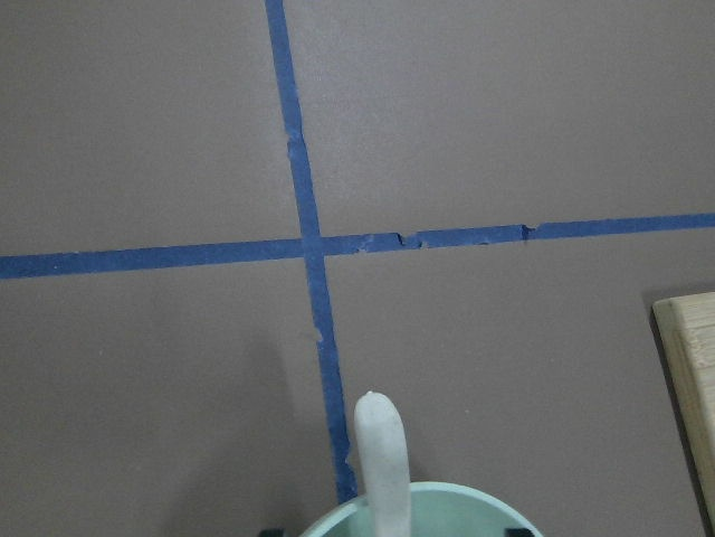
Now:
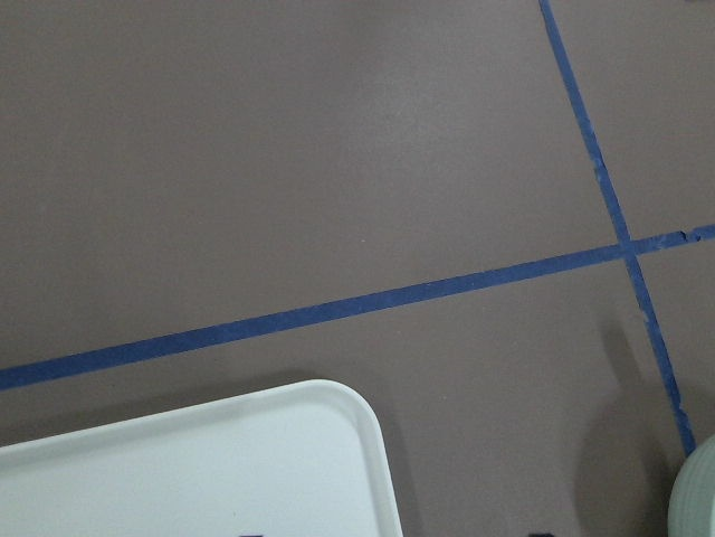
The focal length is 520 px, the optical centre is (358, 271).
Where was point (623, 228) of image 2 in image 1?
[313, 220]
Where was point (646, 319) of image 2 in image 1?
[319, 339]
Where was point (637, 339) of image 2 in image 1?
[300, 364]
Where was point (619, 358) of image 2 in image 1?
[266, 387]
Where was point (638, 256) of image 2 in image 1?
[327, 257]
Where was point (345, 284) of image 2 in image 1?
out of view
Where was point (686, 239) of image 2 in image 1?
[402, 244]
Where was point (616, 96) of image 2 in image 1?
[341, 61]
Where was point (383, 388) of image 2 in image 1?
out of view
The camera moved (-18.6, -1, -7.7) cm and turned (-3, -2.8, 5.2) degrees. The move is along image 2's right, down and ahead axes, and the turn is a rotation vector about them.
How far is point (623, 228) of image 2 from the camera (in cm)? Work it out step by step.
Same point in image 1: (313, 220)
Lens distortion: small
Without the rotation = (313, 220) rotated by (3, 2.8, -5.2) degrees = (333, 196)
Shift in x = 333 − 623 = -290 px
Pixels from centre = 333 − 358 = -25 px
Depth = (focal length × move right − pixels from centre × move ahead) / shift = (520 × (-18.6) − (-25) × (-7.7)) / (-290) = (-9672 − 192.5) / (-290) = -9864.5 / (-290) = 34.0 cm
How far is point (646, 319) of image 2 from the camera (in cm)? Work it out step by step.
Same point in image 1: (319, 339)
Lens distortion: small
Without the rotation = (319, 339) rotated by (3, 2.8, -5.2) degrees = (350, 313)
Shift in x = 350 − 646 = -296 px
Pixels from centre = 350 − 358 = -8 px
Depth = (focal length × move right − pixels from centre × move ahead) / shift = (520 × (-18.6) − (-8) × (-7.7)) / (-296) = (-9672 − 61.6) / (-296) = -9733.6 / (-296) = 32.9 cm
